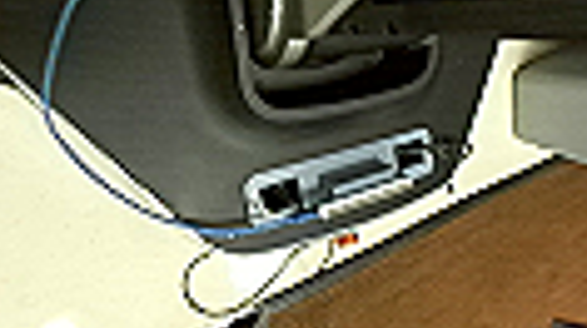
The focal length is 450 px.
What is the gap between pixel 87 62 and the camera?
347 millimetres

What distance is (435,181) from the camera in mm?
516

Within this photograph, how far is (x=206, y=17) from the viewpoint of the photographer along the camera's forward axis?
368 mm

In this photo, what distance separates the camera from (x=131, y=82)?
1.184 ft

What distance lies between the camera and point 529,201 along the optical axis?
1.166 m

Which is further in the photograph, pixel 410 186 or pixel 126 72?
pixel 410 186

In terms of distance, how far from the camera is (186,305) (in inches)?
31.55

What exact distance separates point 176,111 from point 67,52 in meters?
0.088

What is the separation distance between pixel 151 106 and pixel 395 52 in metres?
0.261

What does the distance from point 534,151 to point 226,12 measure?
1026 millimetres

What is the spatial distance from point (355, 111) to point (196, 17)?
177mm

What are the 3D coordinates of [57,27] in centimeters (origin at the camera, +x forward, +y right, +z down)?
(33.4, -16.8, -9.9)

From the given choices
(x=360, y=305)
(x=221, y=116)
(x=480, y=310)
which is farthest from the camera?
(x=480, y=310)

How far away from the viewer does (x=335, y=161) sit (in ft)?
1.480

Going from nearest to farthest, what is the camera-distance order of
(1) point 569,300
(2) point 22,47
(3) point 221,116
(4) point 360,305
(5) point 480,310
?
(2) point 22,47
(3) point 221,116
(4) point 360,305
(5) point 480,310
(1) point 569,300

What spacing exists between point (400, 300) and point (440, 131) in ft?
2.093

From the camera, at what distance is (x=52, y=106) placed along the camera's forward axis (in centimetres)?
34.4

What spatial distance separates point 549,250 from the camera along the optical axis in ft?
4.165

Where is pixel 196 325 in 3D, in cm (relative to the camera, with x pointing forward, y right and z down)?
(82.0, -16.6, 28.1)

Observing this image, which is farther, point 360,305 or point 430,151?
point 360,305

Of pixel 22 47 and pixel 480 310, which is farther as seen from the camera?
pixel 480 310

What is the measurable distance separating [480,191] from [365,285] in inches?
14.67

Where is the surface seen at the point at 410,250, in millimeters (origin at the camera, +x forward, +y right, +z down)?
(1012, 265, 197)
